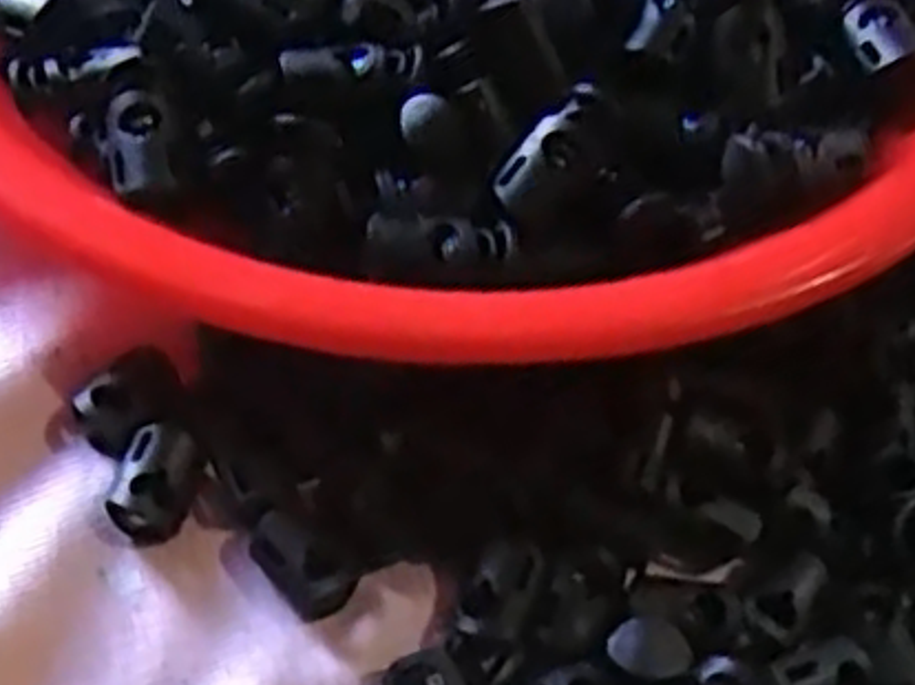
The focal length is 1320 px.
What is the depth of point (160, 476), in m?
0.240
